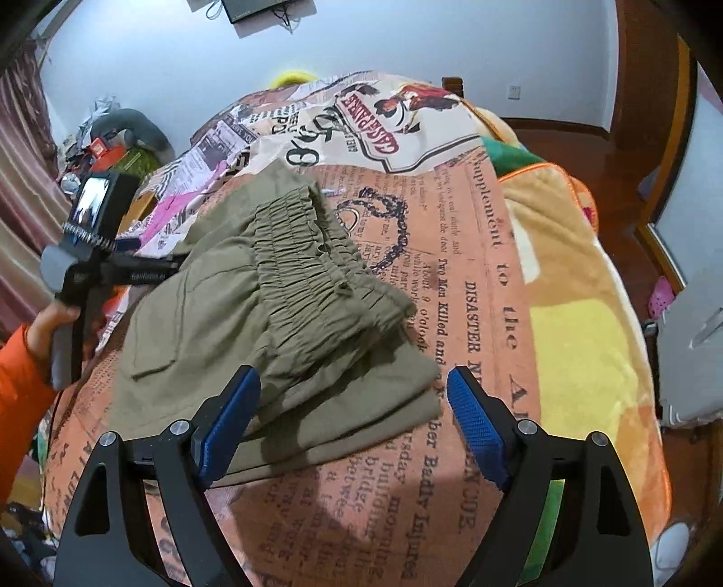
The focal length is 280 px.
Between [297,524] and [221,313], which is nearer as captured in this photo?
[297,524]

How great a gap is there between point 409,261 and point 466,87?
1.617 metres

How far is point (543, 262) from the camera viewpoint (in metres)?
0.212

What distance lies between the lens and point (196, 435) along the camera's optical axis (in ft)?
0.212

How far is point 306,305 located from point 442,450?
0.351 feet

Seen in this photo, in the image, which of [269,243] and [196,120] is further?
[196,120]

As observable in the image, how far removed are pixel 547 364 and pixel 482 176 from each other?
223 millimetres

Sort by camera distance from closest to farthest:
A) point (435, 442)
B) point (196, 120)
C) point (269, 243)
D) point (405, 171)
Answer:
point (435, 442) → point (269, 243) → point (405, 171) → point (196, 120)

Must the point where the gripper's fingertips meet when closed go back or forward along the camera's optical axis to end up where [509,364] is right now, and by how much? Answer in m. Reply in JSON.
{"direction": "forward", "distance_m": 0.031}

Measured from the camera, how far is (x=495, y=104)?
1217 mm

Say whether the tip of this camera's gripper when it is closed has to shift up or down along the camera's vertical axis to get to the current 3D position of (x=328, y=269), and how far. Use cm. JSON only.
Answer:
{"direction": "up", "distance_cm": 5.3}

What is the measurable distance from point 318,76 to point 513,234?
1476 millimetres

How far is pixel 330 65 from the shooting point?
1071mm

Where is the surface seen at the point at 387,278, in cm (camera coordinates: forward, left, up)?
(21.5, -2.7, 1.6)

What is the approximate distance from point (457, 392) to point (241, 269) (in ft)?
0.448

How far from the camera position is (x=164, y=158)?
1.369 metres

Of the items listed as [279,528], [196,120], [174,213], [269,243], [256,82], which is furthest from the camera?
[196,120]

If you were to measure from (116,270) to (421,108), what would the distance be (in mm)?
462

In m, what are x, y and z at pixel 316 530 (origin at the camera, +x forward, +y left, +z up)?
(0.097, 0.017, -0.109)

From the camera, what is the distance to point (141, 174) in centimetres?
120.2

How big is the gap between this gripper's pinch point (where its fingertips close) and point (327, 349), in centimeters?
1.8

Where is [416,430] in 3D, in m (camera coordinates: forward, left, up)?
(0.139, -0.035, -0.072)

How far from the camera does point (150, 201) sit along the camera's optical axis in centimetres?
69.3

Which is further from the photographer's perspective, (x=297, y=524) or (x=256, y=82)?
(x=256, y=82)

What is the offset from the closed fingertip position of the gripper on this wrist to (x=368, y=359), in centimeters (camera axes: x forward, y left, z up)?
(2.3, -0.7, 0.3)

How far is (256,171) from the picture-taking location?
36.8cm

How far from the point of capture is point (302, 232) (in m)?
0.172
